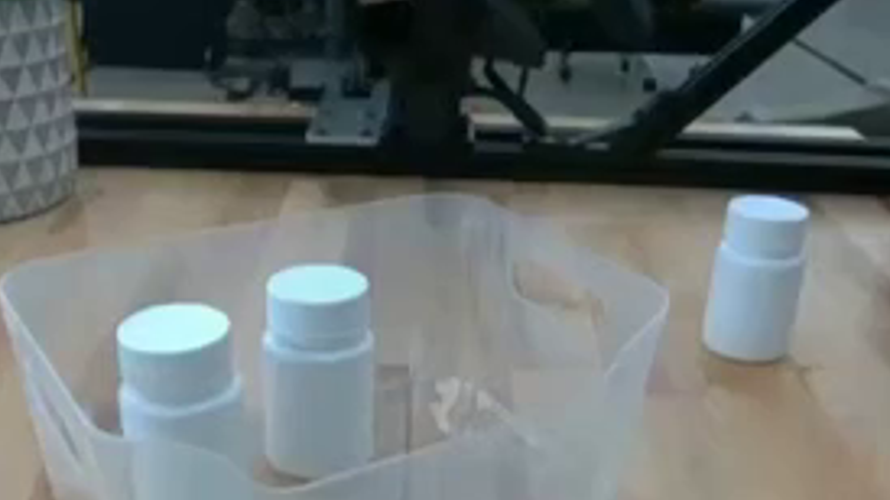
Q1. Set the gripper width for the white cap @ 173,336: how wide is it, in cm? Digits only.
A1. 3.3

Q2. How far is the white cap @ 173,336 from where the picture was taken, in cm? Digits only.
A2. 32.3

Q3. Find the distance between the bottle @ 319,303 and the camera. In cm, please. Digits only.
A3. 35.9

